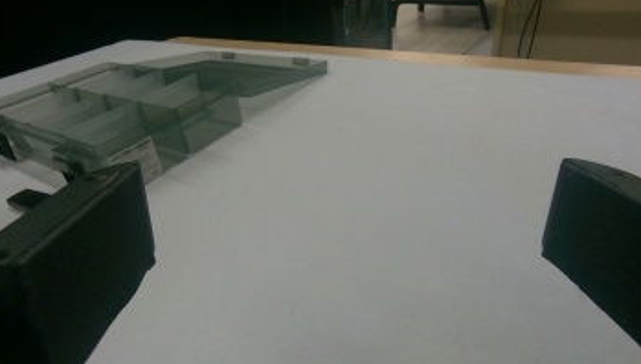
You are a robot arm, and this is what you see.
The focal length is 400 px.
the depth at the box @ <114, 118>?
It's 0.302m away.
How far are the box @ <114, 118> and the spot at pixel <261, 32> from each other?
Around 1.050m.
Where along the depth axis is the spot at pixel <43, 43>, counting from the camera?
Depth: 0.677m.
